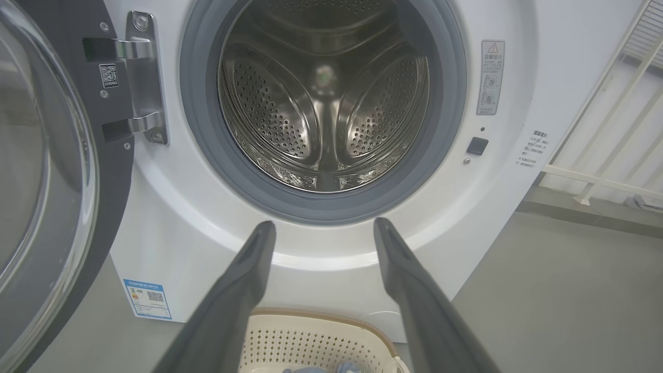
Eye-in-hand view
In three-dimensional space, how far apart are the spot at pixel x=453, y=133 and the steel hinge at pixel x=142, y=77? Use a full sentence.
The direct distance between the spot at pixel x=453, y=133 and the steel hinge at pixel x=142, y=77 works out to 34.1 centimeters.
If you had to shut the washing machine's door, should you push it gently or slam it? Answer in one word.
Gently
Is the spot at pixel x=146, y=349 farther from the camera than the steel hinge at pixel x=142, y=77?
Yes.
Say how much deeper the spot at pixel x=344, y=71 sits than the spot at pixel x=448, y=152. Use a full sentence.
The additional distance from the camera to the spot at pixel x=344, y=71, beyond the spot at pixel x=448, y=152, is 23.0 centimeters.
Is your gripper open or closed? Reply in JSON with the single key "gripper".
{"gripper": "open"}
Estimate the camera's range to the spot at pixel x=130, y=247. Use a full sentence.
The spot at pixel x=130, y=247 appears at a camera distance of 36.8 centimeters.
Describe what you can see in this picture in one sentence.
A white front-loading washing machine stands with its round door swung open to show an empty metal drum, with a cream-coloured basket on the grey floor below and my two gripper fingers in the foreground.
